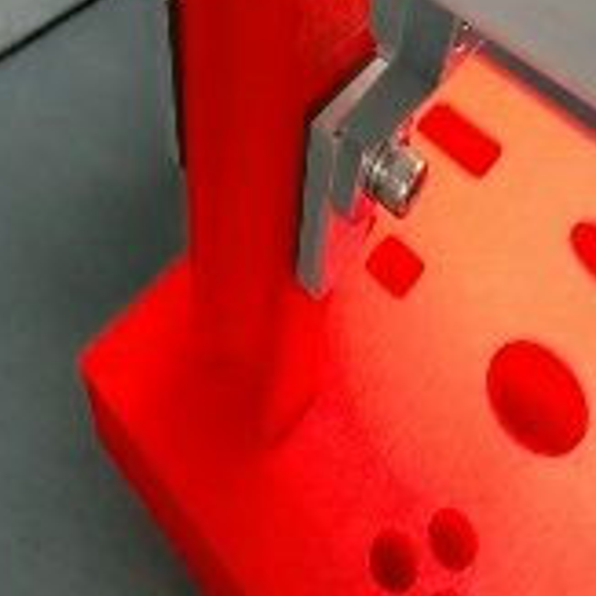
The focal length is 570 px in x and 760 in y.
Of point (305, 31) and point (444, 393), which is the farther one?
point (444, 393)

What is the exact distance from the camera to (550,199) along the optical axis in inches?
10.36

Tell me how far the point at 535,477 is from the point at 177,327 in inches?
5.12

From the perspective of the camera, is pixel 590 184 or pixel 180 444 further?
pixel 590 184

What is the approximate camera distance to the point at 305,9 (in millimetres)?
113

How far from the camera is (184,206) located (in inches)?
11.76

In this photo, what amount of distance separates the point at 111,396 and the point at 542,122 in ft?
0.729

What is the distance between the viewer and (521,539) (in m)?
0.191

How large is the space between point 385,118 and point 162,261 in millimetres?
190

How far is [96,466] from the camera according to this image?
0.754ft

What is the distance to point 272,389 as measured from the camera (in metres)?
0.174

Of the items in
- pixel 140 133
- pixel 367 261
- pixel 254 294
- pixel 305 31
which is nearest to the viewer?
pixel 305 31

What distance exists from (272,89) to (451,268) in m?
0.140

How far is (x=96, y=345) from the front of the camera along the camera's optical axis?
0.200 metres

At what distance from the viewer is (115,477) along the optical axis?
229 mm

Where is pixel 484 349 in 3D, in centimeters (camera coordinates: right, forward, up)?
(6.9, 22.2, -1.4)

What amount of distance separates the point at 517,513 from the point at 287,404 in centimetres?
8.1

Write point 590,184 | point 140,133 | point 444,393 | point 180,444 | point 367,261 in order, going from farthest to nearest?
point 140,133, point 590,184, point 367,261, point 444,393, point 180,444

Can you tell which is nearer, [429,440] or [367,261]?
[429,440]

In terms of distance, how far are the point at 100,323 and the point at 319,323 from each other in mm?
131

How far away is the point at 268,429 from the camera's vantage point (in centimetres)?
18.8

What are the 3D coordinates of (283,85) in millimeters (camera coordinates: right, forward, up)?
(-3, 115, 32)

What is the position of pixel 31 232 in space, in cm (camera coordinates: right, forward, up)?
(-13.6, 27.7, 2.5)
